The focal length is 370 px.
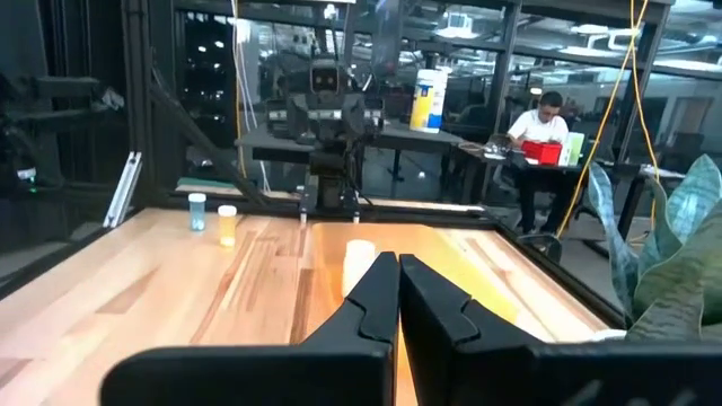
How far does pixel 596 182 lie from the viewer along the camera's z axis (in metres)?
0.315

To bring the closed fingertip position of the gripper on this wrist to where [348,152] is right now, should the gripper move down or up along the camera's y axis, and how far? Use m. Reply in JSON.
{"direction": "up", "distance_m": 0.117}

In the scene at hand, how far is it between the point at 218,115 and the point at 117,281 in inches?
119.60

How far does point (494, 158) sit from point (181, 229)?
2199 millimetres

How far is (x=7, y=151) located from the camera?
0.680m

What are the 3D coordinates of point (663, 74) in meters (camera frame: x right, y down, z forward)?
(2.816, -1.222, 3.427)

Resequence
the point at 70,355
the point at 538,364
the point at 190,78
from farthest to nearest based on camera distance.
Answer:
1. the point at 190,78
2. the point at 70,355
3. the point at 538,364

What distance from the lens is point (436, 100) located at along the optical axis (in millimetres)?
1298

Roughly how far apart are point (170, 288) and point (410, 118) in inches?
43.22

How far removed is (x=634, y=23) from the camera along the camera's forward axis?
3.211 meters

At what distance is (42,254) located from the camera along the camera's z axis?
47.8 cm

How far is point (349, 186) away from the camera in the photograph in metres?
0.808

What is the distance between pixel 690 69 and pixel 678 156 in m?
0.824

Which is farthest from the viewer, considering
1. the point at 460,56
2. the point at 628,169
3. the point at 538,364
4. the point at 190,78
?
the point at 460,56

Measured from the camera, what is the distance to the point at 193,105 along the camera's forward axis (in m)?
3.164

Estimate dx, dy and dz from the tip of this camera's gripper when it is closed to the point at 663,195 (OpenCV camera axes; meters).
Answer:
(0.213, -0.025, 0.163)

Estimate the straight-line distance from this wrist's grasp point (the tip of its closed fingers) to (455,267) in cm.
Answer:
40.3

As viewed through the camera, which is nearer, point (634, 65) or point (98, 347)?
point (98, 347)

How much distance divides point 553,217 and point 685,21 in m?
2.270

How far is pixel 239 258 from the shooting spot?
0.550 m

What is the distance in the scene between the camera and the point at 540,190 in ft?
9.606

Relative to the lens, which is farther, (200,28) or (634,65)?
(634,65)

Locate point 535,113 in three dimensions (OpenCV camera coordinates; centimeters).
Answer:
(137.8, -74.1, 297.7)

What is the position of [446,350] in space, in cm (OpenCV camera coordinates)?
(1.3, 2.5, 6.1)

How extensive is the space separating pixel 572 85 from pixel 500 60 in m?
0.727

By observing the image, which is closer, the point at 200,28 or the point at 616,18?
the point at 200,28

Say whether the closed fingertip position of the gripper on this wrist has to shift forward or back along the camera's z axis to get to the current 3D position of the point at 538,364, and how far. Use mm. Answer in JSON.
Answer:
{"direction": "back", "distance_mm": 74}
